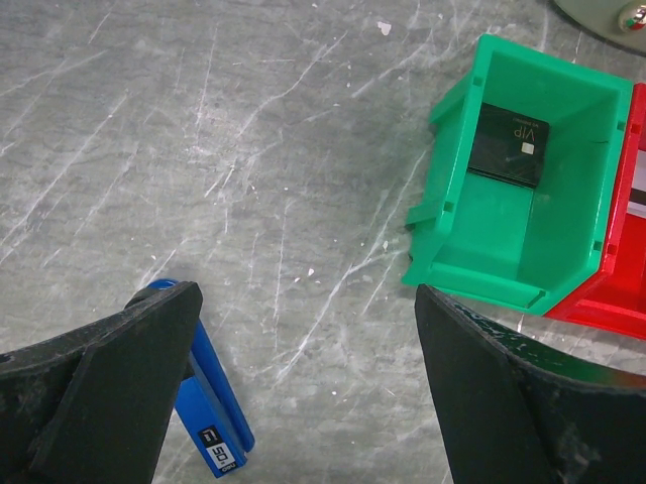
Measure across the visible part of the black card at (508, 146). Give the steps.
Real span ≈ 5.9 cm
Opposite edges: (501, 179), (517, 114)
Apparent span = √((517 - 501)² + (179 - 114)²) = 67 px
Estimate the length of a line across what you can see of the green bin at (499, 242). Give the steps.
Real span ≈ 18.6 cm
Opposite edges: (489, 301), (546, 54)
Apparent span = √((546 - 489)² + (301 - 54)²) = 253 px
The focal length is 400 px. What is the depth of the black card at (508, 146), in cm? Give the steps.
Distance = focal length × real span / apparent span = 400 × 5.9 / 67 = 35.2 cm
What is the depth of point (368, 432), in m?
0.329
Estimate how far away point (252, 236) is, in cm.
32.5
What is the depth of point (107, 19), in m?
0.318
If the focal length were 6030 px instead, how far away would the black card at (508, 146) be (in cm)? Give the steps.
Distance = focal length × real span / apparent span = 6030 × 5.9 / 67 = 531.0 cm
